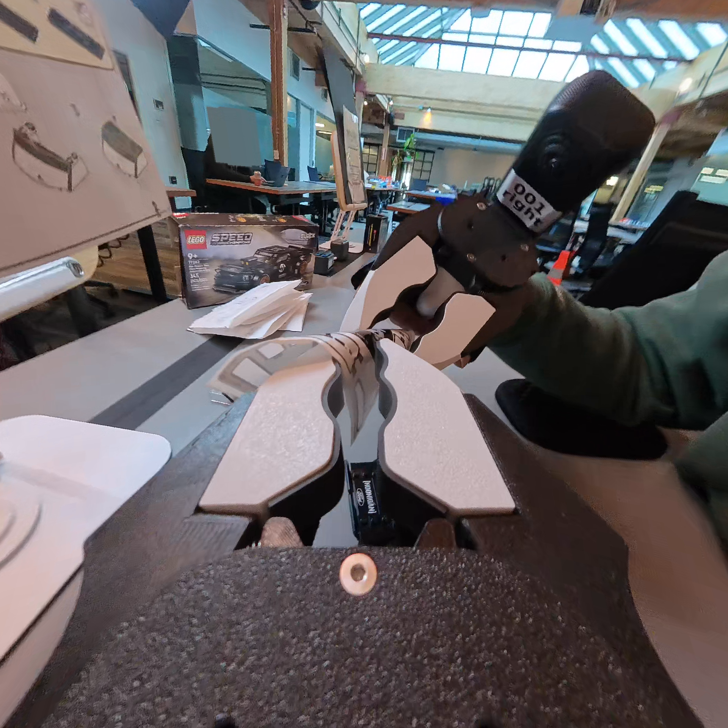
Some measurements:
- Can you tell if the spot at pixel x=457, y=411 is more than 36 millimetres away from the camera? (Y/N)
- Y
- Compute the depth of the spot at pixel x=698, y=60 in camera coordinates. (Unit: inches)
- 175.1 inches
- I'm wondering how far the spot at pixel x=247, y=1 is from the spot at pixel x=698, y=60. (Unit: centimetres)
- 680.5 centimetres
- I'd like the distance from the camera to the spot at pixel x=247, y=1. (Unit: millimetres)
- 4752 millimetres
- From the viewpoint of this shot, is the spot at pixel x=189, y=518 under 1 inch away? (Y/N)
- N
